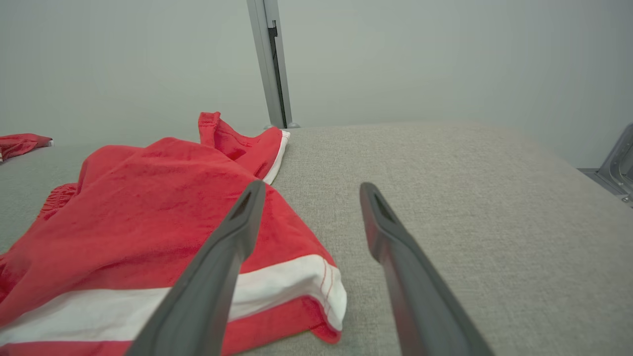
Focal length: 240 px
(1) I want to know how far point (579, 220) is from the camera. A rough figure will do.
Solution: about 0.20 metres
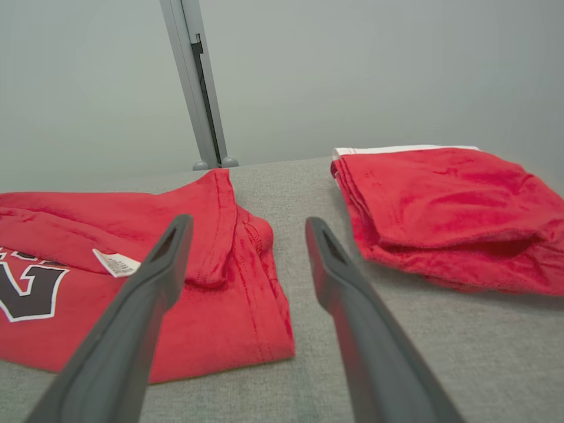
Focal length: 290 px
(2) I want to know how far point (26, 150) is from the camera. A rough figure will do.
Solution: about 0.61 metres
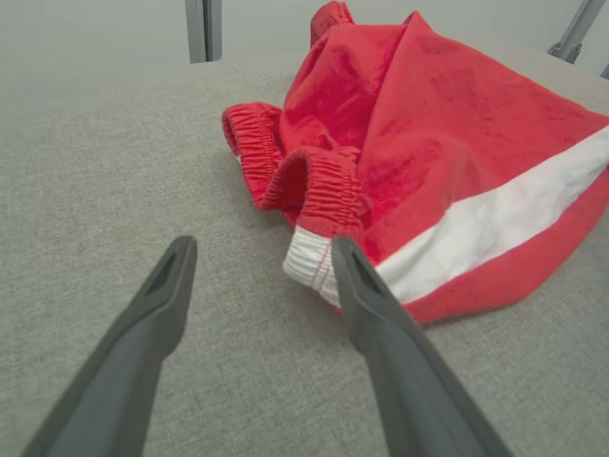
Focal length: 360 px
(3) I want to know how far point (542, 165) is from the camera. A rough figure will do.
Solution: about 0.23 metres
